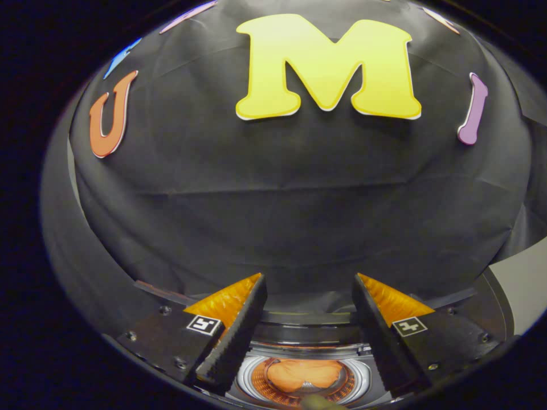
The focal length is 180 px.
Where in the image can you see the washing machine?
(309,335)

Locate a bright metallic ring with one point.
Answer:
(363, 373)

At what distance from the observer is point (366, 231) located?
46.7cm

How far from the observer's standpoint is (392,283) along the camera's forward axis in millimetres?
643

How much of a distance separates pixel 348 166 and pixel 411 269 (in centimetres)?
63.9

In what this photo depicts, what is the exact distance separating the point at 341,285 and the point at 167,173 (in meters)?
0.774

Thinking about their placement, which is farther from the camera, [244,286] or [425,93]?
[425,93]

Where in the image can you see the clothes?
(303, 375)

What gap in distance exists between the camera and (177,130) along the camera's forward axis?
0.340 metres

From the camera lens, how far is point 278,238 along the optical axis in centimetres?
50.2

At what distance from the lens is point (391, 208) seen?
1.355 ft

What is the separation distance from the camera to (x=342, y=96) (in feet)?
0.863

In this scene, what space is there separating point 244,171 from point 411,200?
1.434ft

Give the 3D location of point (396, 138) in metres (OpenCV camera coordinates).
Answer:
(0.251, -0.167, 0.299)

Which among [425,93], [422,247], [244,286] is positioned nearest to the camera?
[244,286]

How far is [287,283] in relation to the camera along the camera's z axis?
665 mm

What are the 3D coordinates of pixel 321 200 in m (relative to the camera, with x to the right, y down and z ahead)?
(0.110, -0.011, 0.413)

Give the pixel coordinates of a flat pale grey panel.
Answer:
[531, 284]

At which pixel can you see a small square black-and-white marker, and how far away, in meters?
[204,325], 0.068 meters

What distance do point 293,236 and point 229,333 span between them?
1.424ft

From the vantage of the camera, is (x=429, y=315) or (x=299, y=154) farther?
(x=299, y=154)

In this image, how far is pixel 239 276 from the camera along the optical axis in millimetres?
661
